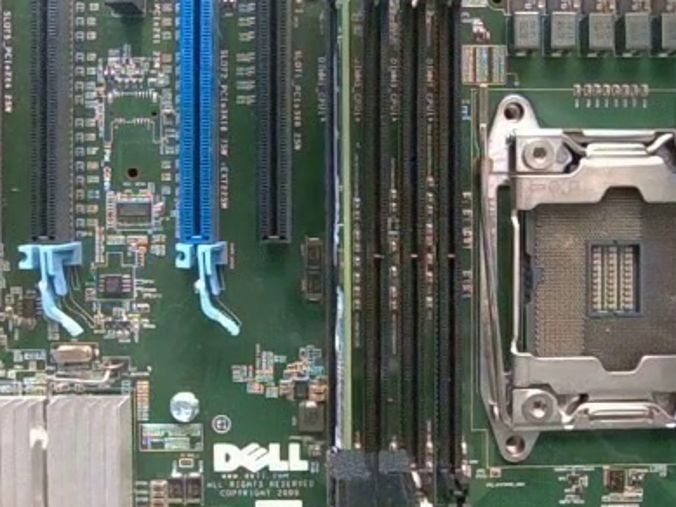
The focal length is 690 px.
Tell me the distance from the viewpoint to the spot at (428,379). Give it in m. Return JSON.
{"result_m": 0.195}

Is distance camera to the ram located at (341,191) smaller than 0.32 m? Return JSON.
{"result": true}

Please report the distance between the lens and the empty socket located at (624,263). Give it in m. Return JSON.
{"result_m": 0.196}

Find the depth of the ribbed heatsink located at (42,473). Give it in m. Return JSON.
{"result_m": 0.190}

